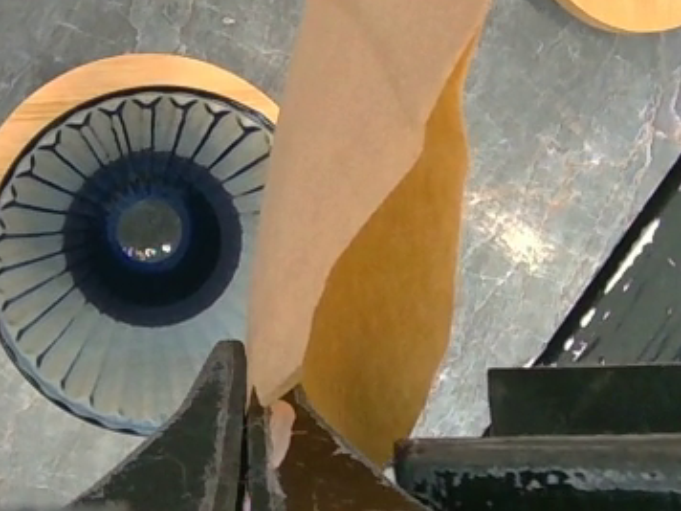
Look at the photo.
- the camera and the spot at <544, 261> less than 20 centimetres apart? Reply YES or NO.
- NO
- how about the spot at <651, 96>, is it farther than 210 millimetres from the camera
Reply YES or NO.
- YES
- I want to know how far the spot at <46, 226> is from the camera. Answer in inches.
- It's roughly 9.9 inches from the lens.
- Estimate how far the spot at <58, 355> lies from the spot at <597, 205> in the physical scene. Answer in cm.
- I'd say 28.6 centimetres.
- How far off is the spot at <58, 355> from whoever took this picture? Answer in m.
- About 0.256 metres.
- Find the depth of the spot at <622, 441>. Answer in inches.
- Close to 3.5 inches.
